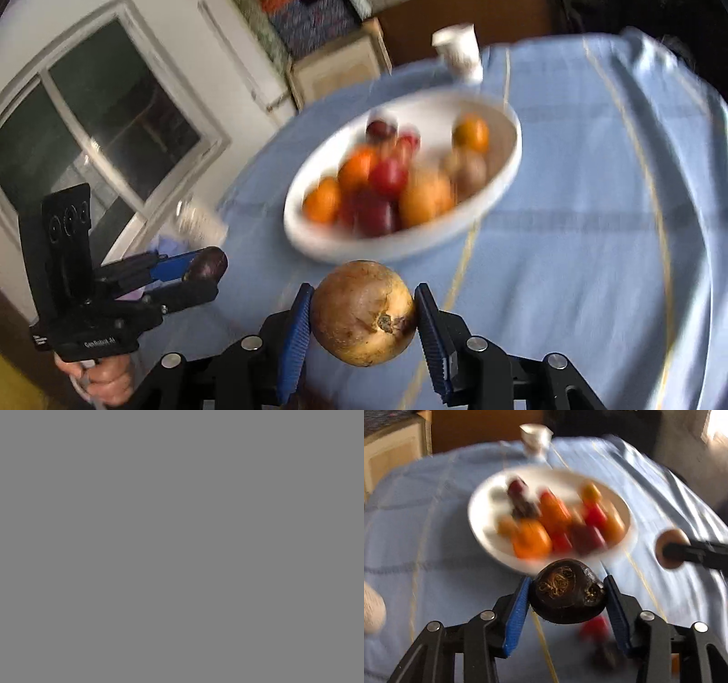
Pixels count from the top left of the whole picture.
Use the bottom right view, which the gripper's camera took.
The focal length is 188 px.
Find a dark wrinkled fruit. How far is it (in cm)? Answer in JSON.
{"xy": [568, 592], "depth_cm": 10.4}
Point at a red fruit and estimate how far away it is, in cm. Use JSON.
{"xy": [596, 631], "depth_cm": 17.1}
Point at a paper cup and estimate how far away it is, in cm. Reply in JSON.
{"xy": [534, 437], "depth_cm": 42.2}
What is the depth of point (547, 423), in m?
1.147
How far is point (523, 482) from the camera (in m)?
0.314
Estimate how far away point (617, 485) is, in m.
0.434
